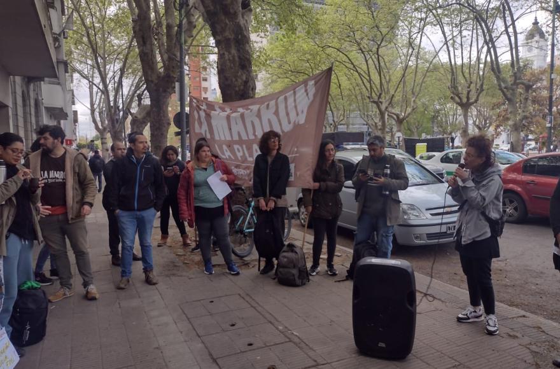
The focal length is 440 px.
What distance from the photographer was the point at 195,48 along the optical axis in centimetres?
2616

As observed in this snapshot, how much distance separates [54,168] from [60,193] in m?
0.27

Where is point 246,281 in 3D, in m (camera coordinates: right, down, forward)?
(-0.43, 1.25, 5.69)

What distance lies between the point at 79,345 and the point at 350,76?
1186 inches

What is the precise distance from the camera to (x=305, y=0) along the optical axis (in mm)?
14945

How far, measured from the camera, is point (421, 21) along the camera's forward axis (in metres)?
21.1

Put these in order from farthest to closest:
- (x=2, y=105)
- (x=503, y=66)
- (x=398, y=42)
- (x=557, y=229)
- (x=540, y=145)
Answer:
(x=540, y=145) > (x=503, y=66) > (x=398, y=42) > (x=2, y=105) > (x=557, y=229)

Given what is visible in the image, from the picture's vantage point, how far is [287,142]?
230 inches

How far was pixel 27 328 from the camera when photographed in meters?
3.79

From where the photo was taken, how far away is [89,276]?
198 inches

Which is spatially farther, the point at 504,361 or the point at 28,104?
the point at 28,104

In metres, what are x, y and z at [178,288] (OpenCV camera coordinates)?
(-1.25, 1.28, 5.44)

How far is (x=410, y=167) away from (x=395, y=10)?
15.3 metres

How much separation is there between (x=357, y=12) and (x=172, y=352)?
2103cm

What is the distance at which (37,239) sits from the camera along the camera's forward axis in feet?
12.9

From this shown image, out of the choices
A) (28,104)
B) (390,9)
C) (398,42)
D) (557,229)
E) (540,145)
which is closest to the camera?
(557,229)

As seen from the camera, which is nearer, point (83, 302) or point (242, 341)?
point (242, 341)

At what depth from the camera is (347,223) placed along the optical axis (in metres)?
8.57

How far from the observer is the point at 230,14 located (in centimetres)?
733

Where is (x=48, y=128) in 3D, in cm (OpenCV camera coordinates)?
(-236, -57, 450)

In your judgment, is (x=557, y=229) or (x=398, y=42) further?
(x=398, y=42)

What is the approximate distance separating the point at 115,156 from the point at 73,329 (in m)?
3.41

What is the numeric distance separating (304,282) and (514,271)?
10.7 ft
